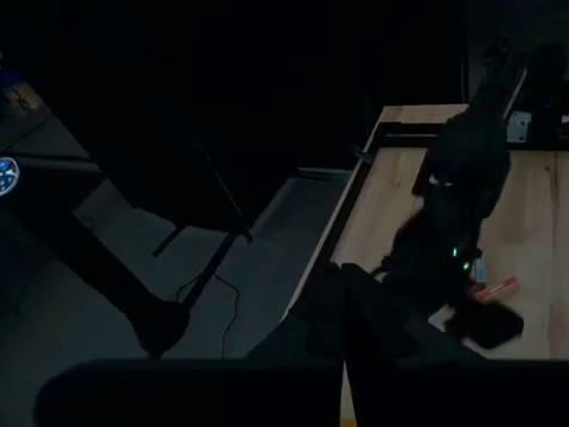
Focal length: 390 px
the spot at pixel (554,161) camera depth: 30.1 in
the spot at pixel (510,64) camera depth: 17.0 in
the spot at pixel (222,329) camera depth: 71.1 in
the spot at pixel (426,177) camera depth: 16.0 in
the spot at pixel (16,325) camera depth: 90.9 in
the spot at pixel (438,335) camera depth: 2.5 in
